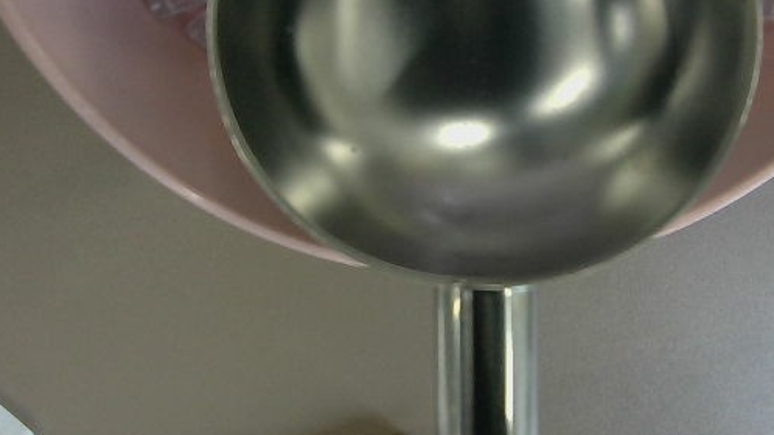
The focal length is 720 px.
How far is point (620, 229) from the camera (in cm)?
12.1
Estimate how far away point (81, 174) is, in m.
0.280
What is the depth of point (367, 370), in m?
0.336
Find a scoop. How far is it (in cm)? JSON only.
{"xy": [484, 19], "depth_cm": 13.4}
